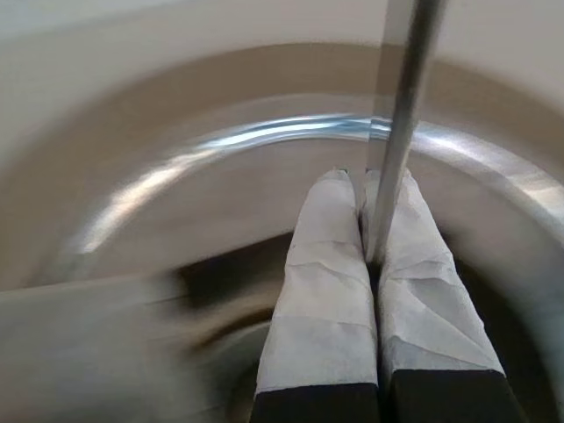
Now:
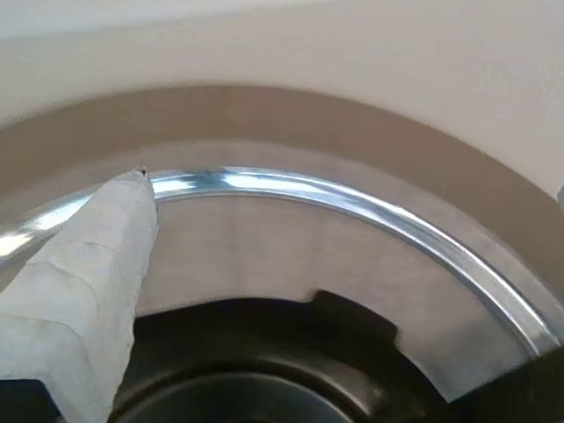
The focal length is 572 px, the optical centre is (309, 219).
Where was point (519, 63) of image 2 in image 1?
[525, 10]
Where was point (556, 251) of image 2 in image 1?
out of view
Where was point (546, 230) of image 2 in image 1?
out of view
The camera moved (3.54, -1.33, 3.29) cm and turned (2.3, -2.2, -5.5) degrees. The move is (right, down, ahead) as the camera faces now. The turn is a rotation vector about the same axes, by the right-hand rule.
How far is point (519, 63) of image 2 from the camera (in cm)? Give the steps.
Match in image 1: (525, 10)
Lens distortion: small
With the camera's turn undone = (525, 10) rotated by (-2.3, 2.2, 5.5) degrees = (566, 55)
Disparity in x = 566 − 519 = 47 px
Pixels from centre = 566 − 309 = 257 px
Depth = (focal length × move right − pixels from centre × move ahead) ÷ disparity = (572 × 3.54 − 257 × 3.29) ÷ 47 = (2024.88 − 845.53) ÷ 47 = 1179.35 ÷ 47 = 25.1 cm
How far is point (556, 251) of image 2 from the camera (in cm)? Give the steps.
Match in image 1: out of view, so can't triangulate
Estimated depth ≈ 20.5 cm
